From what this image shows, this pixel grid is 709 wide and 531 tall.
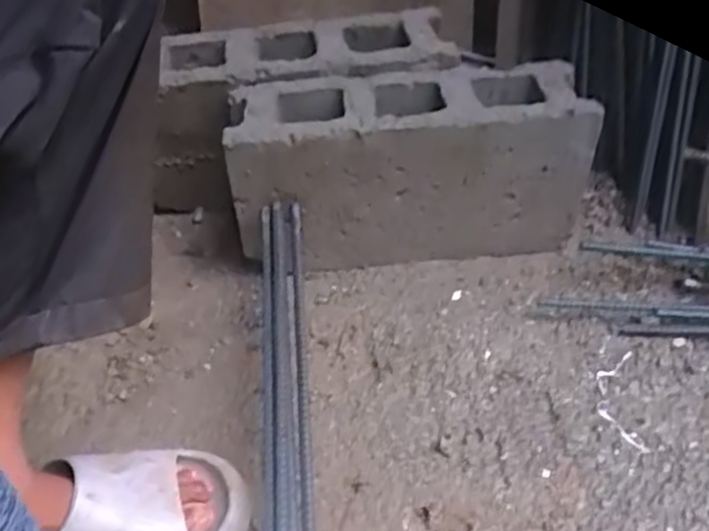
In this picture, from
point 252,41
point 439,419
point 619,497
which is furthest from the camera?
point 252,41

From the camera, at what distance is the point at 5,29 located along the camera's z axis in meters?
0.359

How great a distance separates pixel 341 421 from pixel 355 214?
224 millimetres

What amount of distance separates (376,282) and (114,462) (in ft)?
1.138

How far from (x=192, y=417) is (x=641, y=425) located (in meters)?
0.433

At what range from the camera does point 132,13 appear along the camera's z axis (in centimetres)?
39.2

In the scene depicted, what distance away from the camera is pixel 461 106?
683mm

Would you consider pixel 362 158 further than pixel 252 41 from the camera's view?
No

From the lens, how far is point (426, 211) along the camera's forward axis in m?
0.781

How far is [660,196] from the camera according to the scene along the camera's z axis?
852 millimetres

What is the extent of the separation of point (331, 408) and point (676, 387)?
0.339 m

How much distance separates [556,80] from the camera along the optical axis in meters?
0.769

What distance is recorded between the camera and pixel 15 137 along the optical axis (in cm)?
36.9

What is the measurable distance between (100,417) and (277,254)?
0.245 meters

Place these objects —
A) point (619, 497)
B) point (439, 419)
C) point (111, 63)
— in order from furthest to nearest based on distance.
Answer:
1. point (439, 419)
2. point (619, 497)
3. point (111, 63)

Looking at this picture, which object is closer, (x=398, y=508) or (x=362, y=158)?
(x=398, y=508)

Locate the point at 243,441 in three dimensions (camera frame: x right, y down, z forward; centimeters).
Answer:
(-10.7, 17.0, 68.5)

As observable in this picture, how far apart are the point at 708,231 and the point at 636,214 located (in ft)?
0.290

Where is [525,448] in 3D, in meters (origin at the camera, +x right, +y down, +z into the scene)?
(0.158, 0.170, 0.656)

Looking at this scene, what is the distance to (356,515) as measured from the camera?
0.625 meters

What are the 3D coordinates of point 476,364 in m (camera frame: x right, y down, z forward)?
(0.126, 0.102, 0.726)

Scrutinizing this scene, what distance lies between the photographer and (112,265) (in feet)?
1.542

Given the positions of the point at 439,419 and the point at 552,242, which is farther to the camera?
the point at 552,242
